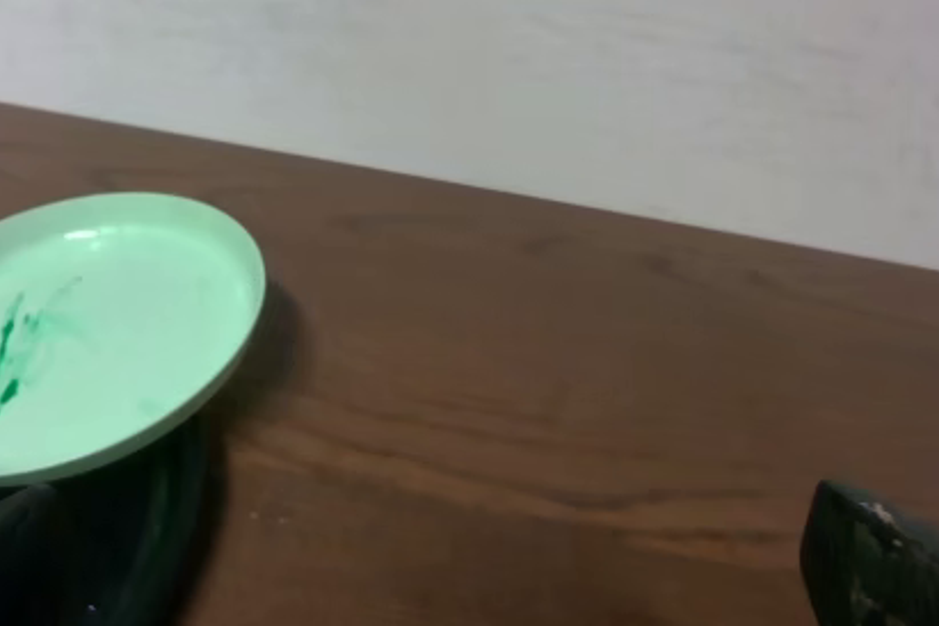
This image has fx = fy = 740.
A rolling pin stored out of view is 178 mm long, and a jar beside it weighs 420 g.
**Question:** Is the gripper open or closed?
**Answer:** It is open.

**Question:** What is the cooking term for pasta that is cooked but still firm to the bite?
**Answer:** Al dente

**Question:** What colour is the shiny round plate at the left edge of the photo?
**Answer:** The plate is pale mint green.

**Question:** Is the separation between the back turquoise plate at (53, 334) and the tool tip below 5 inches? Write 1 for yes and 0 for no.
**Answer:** 0

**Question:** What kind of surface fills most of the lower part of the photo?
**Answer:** It is a brown surface with a wood-grain look.

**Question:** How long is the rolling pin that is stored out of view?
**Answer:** The rolling pin is 178 mm long.

